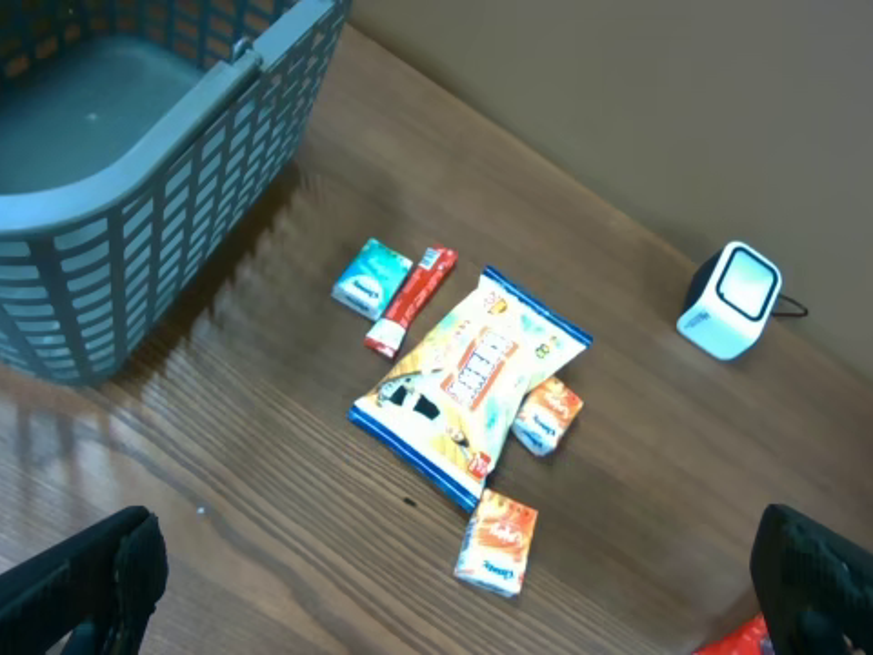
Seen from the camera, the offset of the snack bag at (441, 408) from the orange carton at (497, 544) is 4.8 cm left, 10.8 cm up and 4.5 cm forward.
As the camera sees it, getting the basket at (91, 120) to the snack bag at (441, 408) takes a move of 32.7 cm right, 26.7 cm down and 0.9 cm back.
